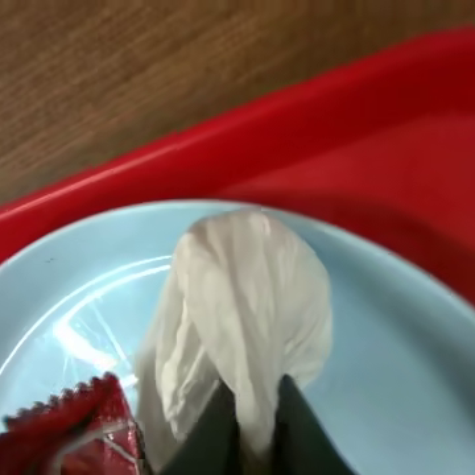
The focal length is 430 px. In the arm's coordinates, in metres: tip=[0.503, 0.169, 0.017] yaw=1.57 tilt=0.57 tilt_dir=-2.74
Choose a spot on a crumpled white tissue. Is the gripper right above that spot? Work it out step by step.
Crumpled white tissue: at (240, 310)
Going straight down, the gripper lands at: (275, 374)
Gap right in the image ≈ -0.002 m
Gap up in the image ≈ 0.019 m
Image right, in the arm's axes = (cos(yaw), sin(yaw)) = (cos(1.57), sin(1.57)) = (0.001, 1.000)
Image up, in the arm's axes = (-sin(yaw), cos(yaw)) = (-1.000, 0.001)
Move = gap right * image right + gap up * image up = -0.002 * (0.001, 1.000) + 0.019 * (-1.000, 0.001) = (-0.019, -0.002) m
New position = tip + move = (0.503, 0.169) + (-0.019, -0.002) = (0.484, 0.167) m
Distance to move = sqrt((-0.019)^2 + (-0.002)^2) = 0.019 m
Lined up (within 0.02 m)? 0.019 < 0.02, so yes
